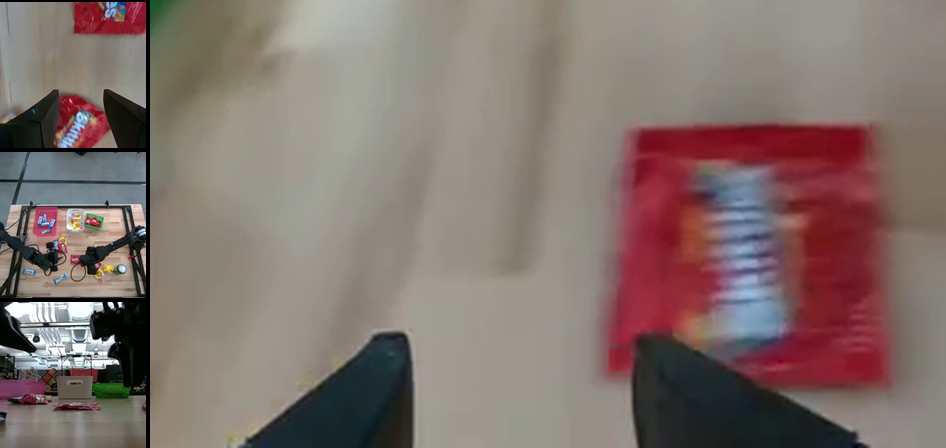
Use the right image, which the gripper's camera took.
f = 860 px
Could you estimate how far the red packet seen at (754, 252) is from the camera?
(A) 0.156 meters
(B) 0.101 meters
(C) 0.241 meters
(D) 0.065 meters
C
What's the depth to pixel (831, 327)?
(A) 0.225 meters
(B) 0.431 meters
A
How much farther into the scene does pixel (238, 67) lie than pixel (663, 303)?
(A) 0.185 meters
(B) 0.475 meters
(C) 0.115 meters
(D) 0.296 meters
C
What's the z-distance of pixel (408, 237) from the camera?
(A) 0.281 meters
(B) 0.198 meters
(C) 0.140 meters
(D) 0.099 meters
A
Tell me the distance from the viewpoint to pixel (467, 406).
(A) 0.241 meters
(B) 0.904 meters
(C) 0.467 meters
A
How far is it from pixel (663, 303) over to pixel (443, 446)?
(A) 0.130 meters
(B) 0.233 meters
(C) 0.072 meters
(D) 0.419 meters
C
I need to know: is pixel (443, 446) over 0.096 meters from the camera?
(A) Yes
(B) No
A
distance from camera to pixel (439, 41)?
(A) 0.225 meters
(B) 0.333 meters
B
